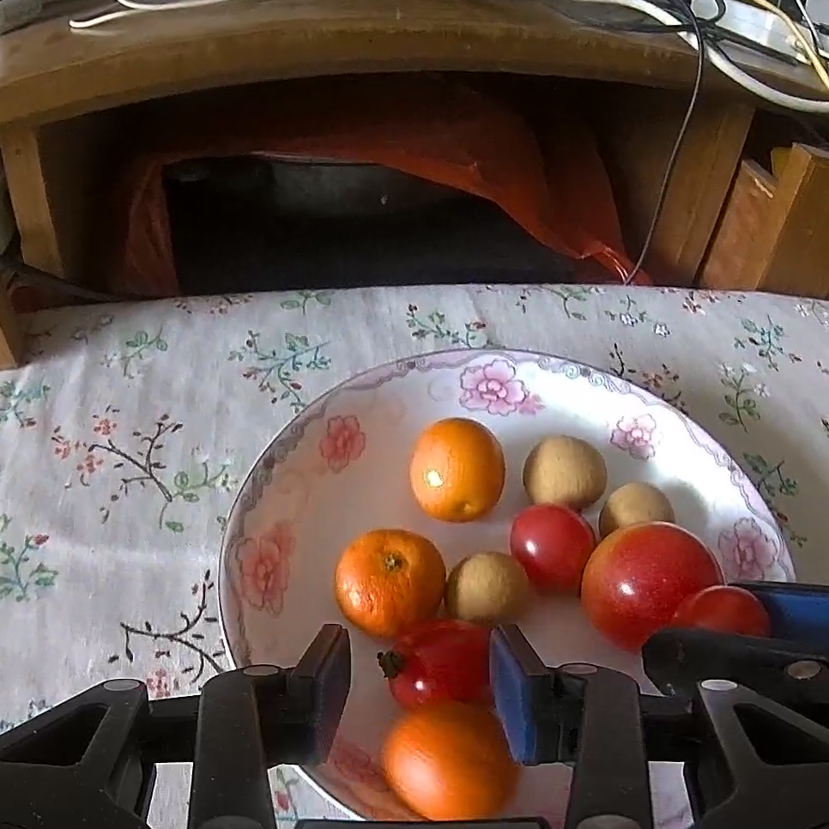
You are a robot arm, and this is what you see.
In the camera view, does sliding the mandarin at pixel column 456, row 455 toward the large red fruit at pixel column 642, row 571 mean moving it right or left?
right
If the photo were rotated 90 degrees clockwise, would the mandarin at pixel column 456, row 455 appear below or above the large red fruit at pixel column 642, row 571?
above
